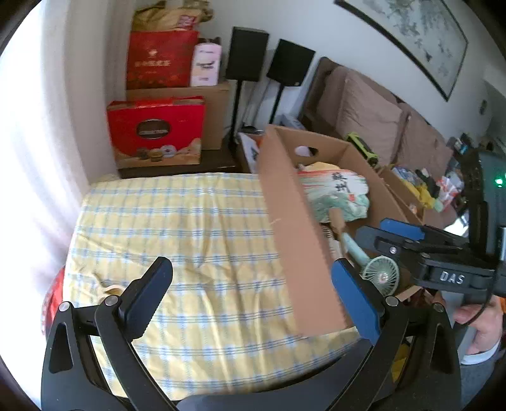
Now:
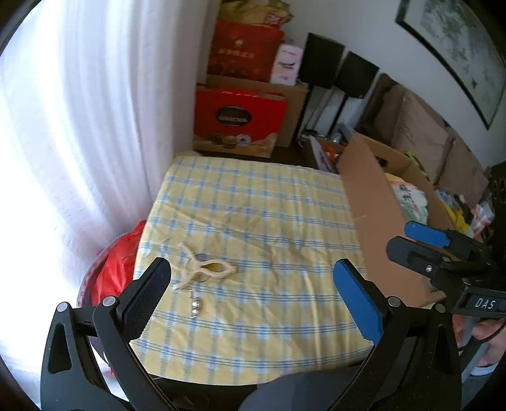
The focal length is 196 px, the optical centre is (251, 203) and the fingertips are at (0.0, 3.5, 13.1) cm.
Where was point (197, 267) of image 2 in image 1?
[101, 293]
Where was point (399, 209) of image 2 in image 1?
[306, 207]
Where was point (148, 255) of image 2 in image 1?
[69, 284]
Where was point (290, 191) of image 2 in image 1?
[193, 203]
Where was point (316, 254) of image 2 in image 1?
[217, 270]
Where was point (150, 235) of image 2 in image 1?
[70, 266]
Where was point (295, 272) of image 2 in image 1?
[191, 292]
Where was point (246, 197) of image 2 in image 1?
[146, 217]
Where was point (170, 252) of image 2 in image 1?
[84, 280]
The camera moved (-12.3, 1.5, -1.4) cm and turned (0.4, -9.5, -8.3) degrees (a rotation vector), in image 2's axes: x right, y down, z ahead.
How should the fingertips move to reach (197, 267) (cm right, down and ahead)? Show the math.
In image 1: (101, 293)
Lens distortion: too large to triangulate
Depth by eye ≈ 24.5 cm
Right of the camera ≈ -7.3 cm
Down from the camera ≈ 8.5 cm
Offset = (right, down, depth) − fingertips = (-7.3, 8.5, 24.5) − (0.0, 3.5, 13.1) = (-7.3, 5.0, 11.4) cm
Between the fingers? no
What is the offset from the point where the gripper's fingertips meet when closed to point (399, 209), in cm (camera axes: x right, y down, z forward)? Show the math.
In image 1: (306, 207)
Lens distortion: too large to triangulate
Depth by eye ≈ 24.2 cm
Right of the camera ≈ 23.1 cm
Down from the camera ≈ 0.9 cm
Offset = (right, down, depth) − fingertips = (23.1, 0.9, 24.2) − (0.0, 3.5, 13.1) = (23.1, -2.6, 11.1) cm
Between the fingers? no
